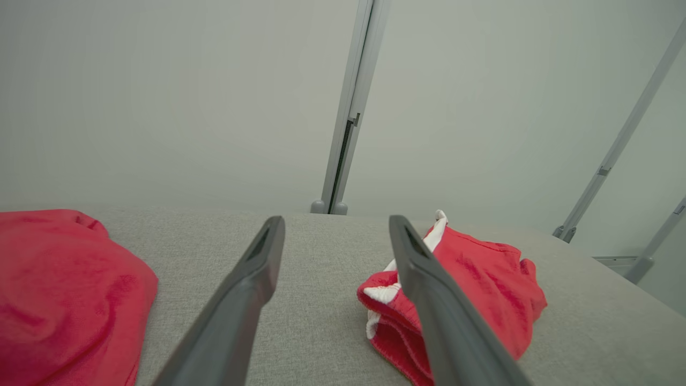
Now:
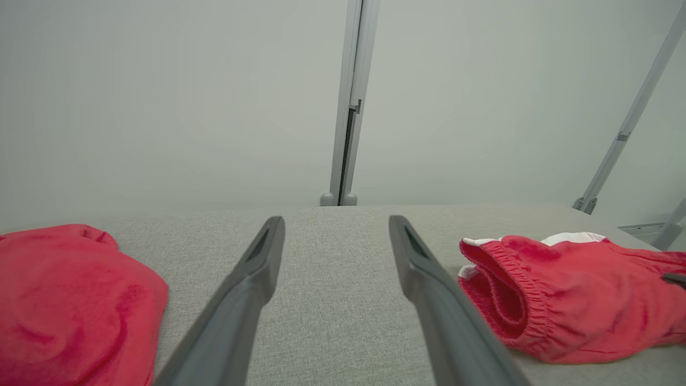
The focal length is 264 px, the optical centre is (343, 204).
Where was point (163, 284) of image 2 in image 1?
[154, 277]
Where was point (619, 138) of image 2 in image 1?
[600, 172]
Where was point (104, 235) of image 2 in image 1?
[95, 222]
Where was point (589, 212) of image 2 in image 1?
[568, 240]
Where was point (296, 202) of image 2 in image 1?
[286, 207]
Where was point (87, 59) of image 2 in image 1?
[93, 46]
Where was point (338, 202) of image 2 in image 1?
[329, 211]
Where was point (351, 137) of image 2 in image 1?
[347, 148]
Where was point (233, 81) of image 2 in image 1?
[236, 83]
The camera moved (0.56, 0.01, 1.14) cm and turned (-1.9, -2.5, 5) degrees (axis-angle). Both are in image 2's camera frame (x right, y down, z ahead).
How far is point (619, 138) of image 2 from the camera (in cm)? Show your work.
In image 1: (600, 172)
Lens distortion: too large to triangulate
Estimated depth ≈ 90.3 cm
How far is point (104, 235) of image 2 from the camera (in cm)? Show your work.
In image 1: (95, 222)
Lens distortion: too large to triangulate
Estimated depth ≈ 28.6 cm
